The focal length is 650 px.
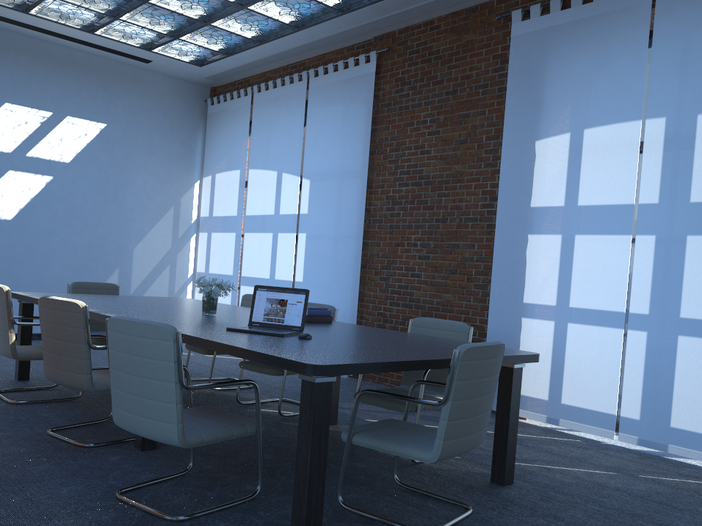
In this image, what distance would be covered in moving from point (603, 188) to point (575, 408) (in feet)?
6.12

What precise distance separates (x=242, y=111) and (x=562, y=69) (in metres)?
5.14

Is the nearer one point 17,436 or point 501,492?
point 501,492

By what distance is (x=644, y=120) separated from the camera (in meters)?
5.78

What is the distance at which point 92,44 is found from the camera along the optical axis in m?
9.70

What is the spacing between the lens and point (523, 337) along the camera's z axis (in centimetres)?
587

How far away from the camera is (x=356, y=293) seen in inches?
297

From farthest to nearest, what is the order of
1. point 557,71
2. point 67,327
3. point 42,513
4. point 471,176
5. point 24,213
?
point 24,213 > point 471,176 > point 557,71 > point 67,327 > point 42,513

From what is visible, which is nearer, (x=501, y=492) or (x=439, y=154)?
(x=501, y=492)

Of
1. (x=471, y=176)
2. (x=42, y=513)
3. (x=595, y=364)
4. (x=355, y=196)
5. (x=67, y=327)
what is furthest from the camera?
(x=355, y=196)

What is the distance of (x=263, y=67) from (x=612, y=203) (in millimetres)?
5608

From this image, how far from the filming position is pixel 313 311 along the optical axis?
4.99m

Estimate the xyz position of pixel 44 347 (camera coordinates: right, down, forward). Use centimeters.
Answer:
(-200, 55, 423)

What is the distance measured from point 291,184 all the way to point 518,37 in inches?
140

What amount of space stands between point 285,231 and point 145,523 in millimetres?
5926

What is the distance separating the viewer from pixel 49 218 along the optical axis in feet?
29.1

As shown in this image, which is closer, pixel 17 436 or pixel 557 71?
pixel 17 436

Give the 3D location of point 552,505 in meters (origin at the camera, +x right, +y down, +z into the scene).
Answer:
(1.12, 1.36, 3.57)

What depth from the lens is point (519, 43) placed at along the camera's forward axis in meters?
6.14

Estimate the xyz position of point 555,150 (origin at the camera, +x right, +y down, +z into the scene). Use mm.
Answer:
(1803, -988, 5778)

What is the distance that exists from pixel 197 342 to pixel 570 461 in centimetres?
279

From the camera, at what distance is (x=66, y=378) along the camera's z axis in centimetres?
407

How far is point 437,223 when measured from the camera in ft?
22.4
